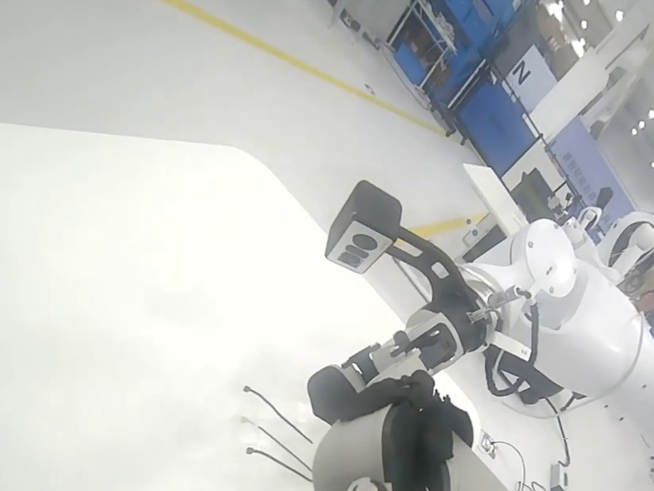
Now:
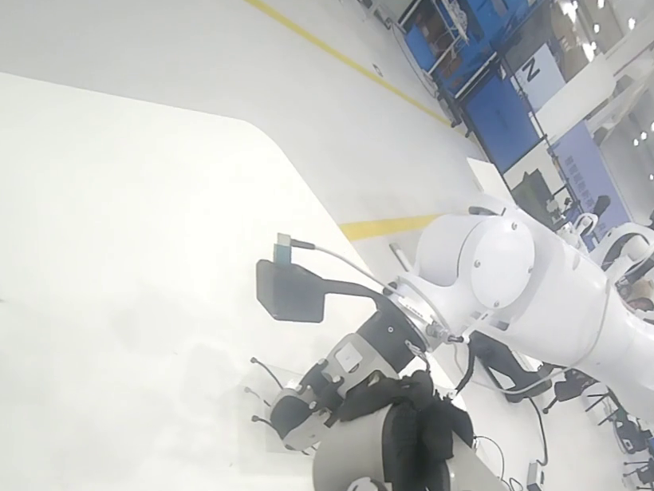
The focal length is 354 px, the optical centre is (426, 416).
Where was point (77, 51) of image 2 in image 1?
[81, 102]
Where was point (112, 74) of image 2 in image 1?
[114, 120]
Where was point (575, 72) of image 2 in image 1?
[566, 69]
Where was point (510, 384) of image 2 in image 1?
[524, 386]
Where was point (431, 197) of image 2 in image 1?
[430, 207]
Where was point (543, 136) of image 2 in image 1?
[539, 136]
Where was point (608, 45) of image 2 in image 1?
[597, 39]
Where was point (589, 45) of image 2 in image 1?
[578, 42]
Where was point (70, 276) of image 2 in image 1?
[55, 318]
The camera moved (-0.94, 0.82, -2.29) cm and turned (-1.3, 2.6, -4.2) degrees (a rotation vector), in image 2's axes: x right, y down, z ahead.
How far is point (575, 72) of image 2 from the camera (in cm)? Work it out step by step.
Same point in image 1: (566, 69)
Lens distortion: small
Without the rotation = (566, 69) rotated by (1.3, -2.6, 4.2) degrees = (576, 70)
Shift in y = 70 - 72 = -2 px, too small to triangulate
Estimated depth ≈ 507.5 cm
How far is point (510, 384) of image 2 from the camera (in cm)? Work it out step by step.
Same point in image 1: (524, 386)
Lens distortion: small
Without the rotation = (524, 386) rotated by (1.3, -2.6, 4.2) degrees = (509, 385)
Shift in x = 509 - 510 = -1 px, too small to triangulate
Estimated depth ≈ 278.3 cm
